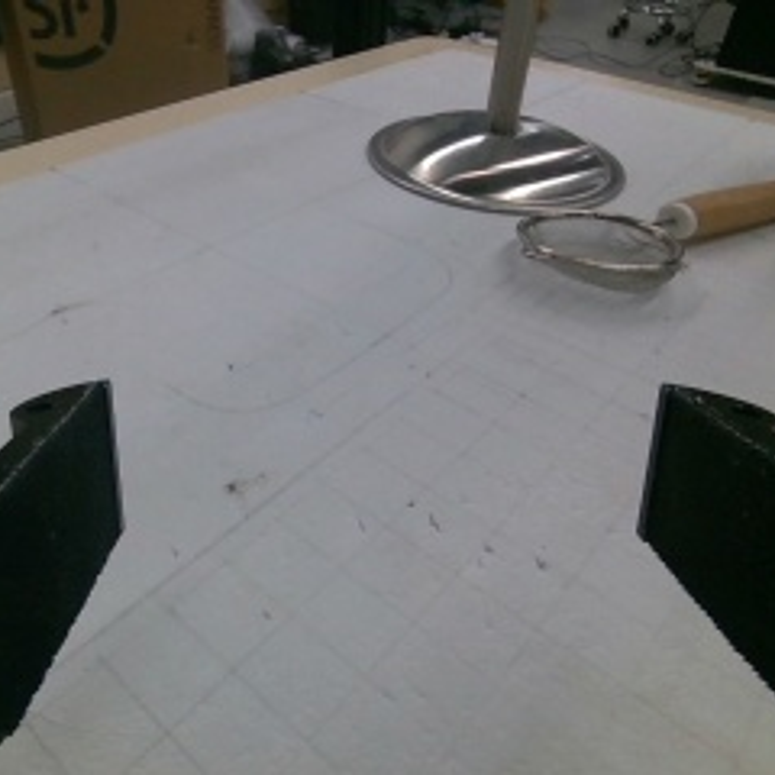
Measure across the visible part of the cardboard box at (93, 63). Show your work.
True size ≈ 52.2 cm
Endpoints: (11, 70), (224, 54)
Size in pixels = √((224 - 11)² + (70 - 54)²) = 214 px
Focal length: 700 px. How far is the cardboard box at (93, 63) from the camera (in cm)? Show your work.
Depth = focal length · true size / size in pixels = 700 · 52.2 / 214 = 170.7 cm
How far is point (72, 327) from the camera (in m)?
0.269
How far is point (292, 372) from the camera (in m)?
0.253
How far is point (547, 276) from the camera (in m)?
0.312
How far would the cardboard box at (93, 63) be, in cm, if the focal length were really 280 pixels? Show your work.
Depth = focal length · true size / size in pixels = 280 · 52.2 / 214 = 68.3 cm
